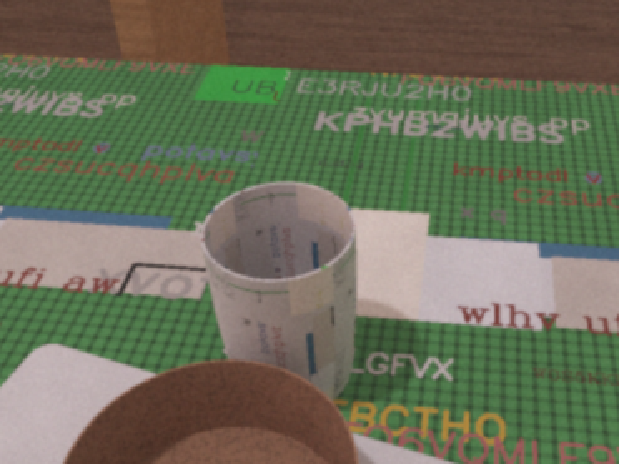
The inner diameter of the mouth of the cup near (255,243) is 6.6 centimeters.
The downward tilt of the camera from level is 40 deg.
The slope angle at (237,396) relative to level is 88 deg.
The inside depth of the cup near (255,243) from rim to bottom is 8.6 centimeters.
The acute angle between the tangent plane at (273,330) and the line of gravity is 1 deg.
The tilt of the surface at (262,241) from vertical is 1 deg.
